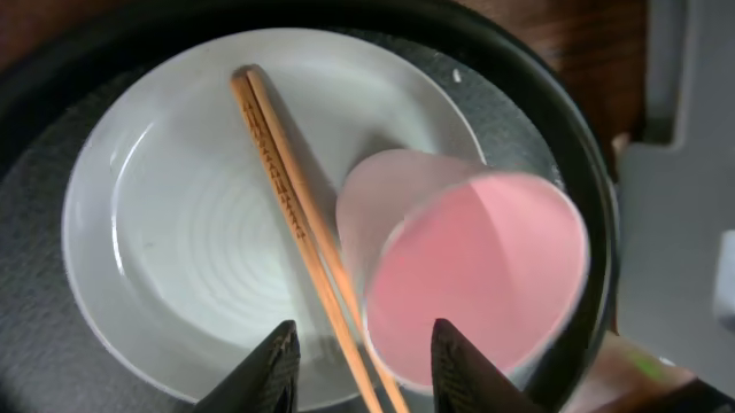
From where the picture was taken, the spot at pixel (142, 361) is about 0.170 meters away.
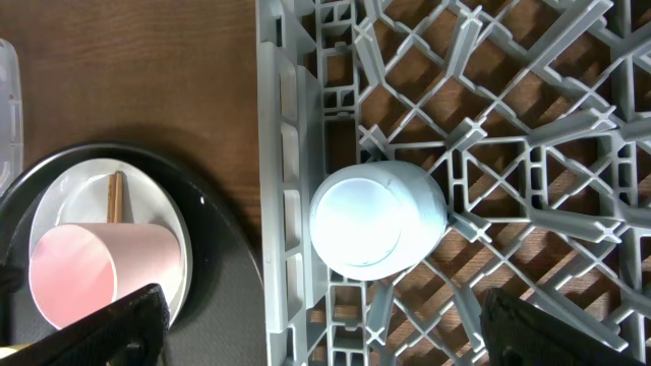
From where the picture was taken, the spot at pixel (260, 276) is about 0.272 meters away.
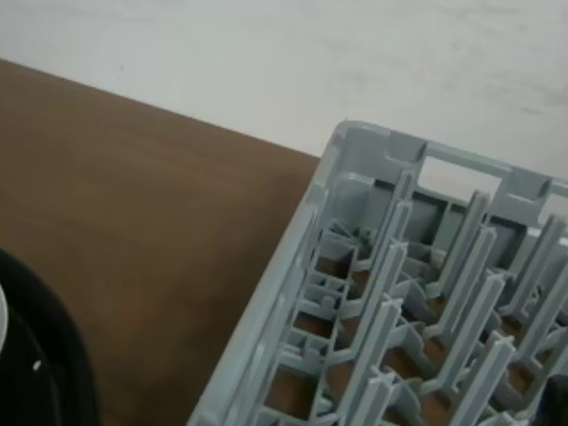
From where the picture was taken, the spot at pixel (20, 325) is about 0.318 meters away.
